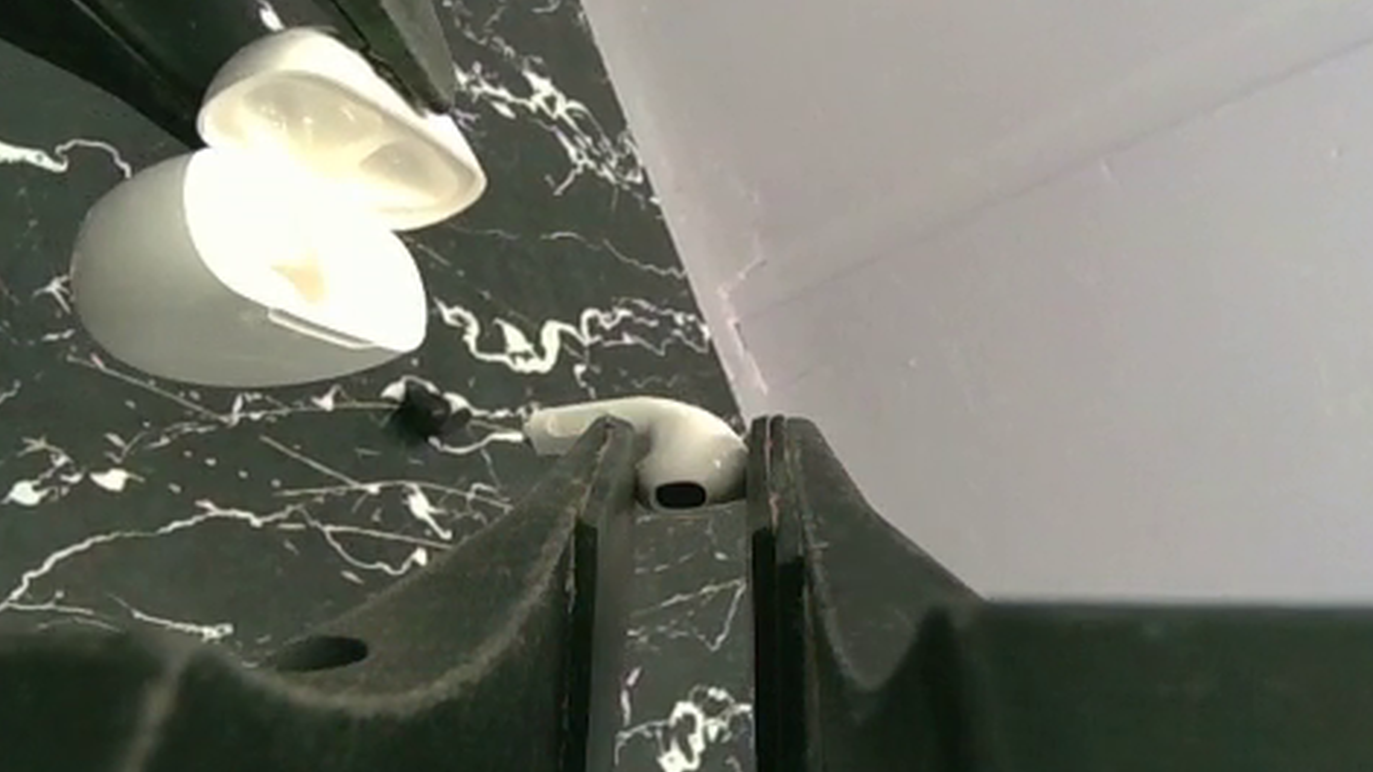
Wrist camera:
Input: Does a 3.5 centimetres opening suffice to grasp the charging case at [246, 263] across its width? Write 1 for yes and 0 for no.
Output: 0
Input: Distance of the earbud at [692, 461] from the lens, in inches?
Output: Around 5.8 inches.
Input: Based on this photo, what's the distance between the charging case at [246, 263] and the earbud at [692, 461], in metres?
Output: I'd say 0.060 metres.
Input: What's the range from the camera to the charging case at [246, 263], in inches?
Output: About 5.5 inches from the camera.
